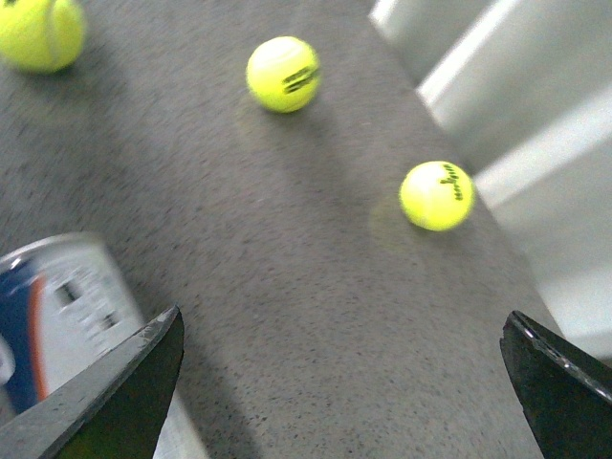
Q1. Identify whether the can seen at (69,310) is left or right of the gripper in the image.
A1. Left.

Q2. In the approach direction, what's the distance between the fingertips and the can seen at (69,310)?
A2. 0.077 m.

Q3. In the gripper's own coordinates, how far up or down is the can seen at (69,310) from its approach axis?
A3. Down by 0.066 m.

